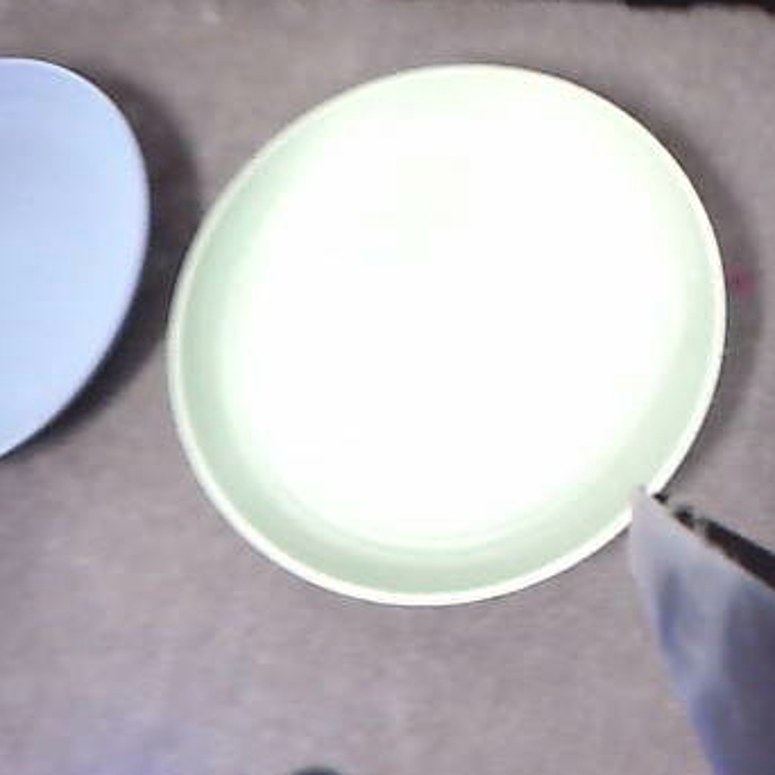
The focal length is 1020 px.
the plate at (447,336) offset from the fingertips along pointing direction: 240mm
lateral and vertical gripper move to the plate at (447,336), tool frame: Right by 54mm and down by 74mm
